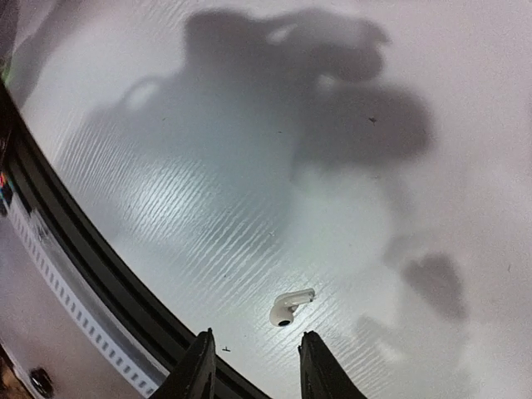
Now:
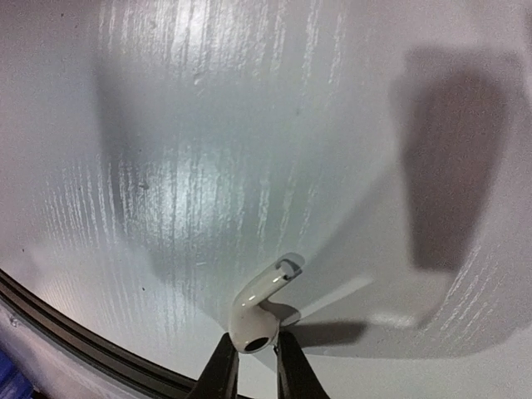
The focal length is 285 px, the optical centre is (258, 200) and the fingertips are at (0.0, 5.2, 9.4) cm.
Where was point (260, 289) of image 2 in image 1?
[298, 300]
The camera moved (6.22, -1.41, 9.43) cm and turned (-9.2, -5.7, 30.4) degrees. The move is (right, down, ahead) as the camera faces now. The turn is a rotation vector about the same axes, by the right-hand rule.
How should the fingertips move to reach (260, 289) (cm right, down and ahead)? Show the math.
Match in image 1: (298, 300)
Lens distortion: small
Without the rotation = (298, 300) rotated by (9.2, 5.7, -30.4) degrees = (358, 214)
Shift in x = 358 - 260 = 98 px
Pixels from centre = 358 - 258 = 100 px
Depth = (focal length · move right - pixels from centre · move ahead) / shift = (285 · 6.22 - 100 · 9.43) / 98 = (1772.7 - 943) / 98 = 829.7 / 98 = 8.5 cm
Right of the camera = (x - centre x) · depth / focal length = (260 - 258) · 8.5 / 285 = 0.1 cm
Down from the camera = (y - centre y) · depth / focal length = (289 - 200) · 8.5 / 285 = 2.7 cm
From the fingertips = (right, down, depth) - fingertips = (0.1, 2.7, 8.5) - (0.0, 5.2, 9.4) = (0.1, -2.5, -0.9) cm
Would the fingertips close on that exact spot? no
